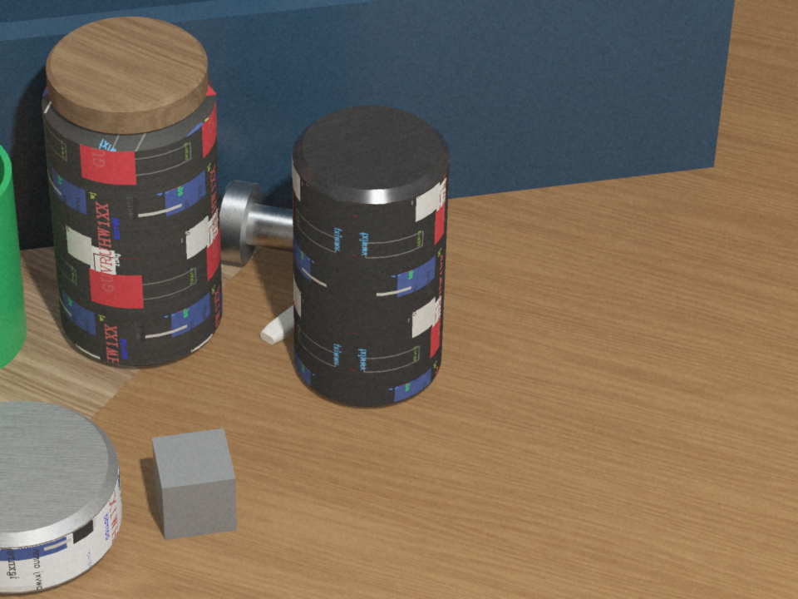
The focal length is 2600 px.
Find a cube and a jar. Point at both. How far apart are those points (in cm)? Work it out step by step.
Cube: pixel (194, 483), depth: about 106.6 cm
Jar: pixel (134, 190), depth: about 109.0 cm
Gap across the image: about 12.4 cm
Depth gap = 109.0 - 106.6 = 2.4 cm
Total distance = sqrt(gap across the image^2 + depth gap^2) = sqrt(12.4^2 + 2.4^2) = 12.6 cm
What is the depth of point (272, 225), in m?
1.20
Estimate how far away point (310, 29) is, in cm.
117.5
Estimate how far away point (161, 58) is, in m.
1.09
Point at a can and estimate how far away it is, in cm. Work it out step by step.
Pixel: (369, 254)
Opposite edges: (371, 105), (371, 406)
Size in the image = 406 - 105 = 301 px
True size: about 13.3 cm
Depth = focal length * true size / size in the image = 2600 * 13.3 / 301 = 114.9 cm
